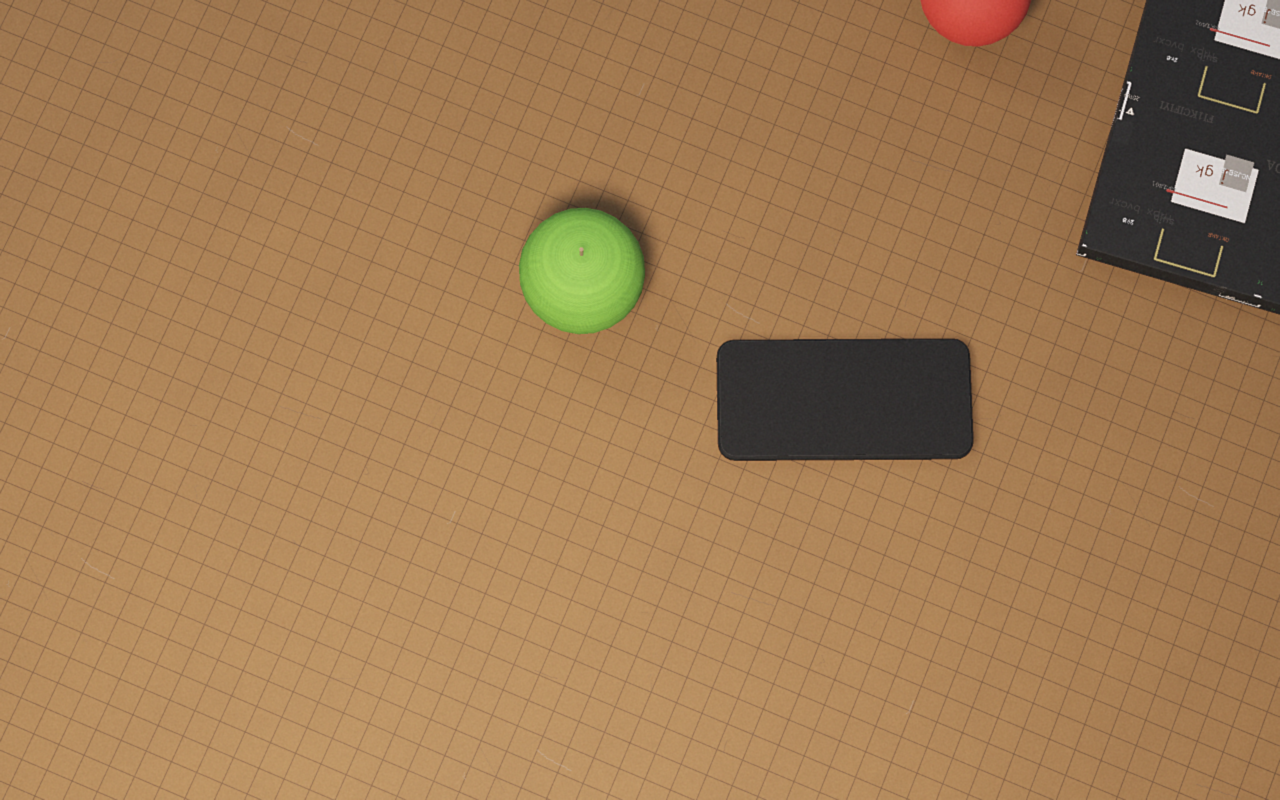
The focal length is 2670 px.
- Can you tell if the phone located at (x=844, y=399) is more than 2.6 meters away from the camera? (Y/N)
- N
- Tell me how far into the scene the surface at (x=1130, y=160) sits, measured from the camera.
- The range from the camera to the surface at (x=1130, y=160) is 1.69 meters.
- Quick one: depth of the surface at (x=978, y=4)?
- From the viewpoint of this photo, the surface at (x=978, y=4) is 1.67 meters away.
